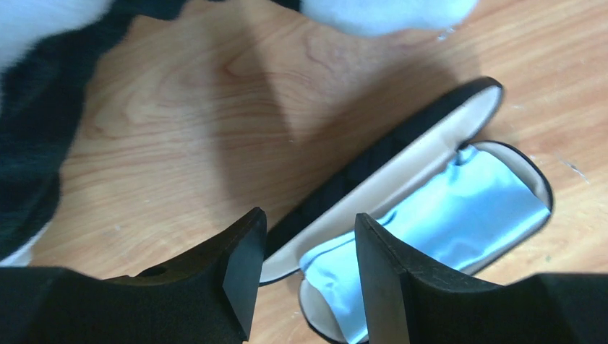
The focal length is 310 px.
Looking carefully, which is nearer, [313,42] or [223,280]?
[223,280]

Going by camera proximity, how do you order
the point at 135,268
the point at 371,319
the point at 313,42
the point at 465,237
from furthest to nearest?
the point at 135,268 > the point at 465,237 > the point at 313,42 > the point at 371,319

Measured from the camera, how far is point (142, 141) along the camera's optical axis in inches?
6.38

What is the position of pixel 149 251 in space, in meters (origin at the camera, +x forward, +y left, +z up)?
(0.193, 0.095, -0.049)

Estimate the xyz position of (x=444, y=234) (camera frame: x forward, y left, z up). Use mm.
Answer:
(179, -82, -36)

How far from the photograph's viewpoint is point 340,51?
0.155 metres

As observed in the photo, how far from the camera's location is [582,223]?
231 millimetres

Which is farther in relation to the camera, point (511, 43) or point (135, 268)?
point (135, 268)

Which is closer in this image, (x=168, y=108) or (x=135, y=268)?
(x=168, y=108)

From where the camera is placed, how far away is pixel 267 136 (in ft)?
0.556

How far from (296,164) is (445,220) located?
3.65 inches

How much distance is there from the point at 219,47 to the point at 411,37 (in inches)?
3.73

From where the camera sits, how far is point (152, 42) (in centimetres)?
14.3

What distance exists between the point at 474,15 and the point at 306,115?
98 mm

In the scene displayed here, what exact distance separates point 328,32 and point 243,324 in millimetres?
131

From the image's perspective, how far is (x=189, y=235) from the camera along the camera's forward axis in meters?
0.191

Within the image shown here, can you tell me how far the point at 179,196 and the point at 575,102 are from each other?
0.242 metres

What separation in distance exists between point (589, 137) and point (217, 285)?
24.4cm

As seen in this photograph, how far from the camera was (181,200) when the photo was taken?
0.590ft

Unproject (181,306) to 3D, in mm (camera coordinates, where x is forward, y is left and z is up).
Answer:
(56, 22, -24)

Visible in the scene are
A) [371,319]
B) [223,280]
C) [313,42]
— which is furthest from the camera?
[313,42]

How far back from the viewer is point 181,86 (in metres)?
0.153

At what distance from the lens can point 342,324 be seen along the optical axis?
19.4 cm
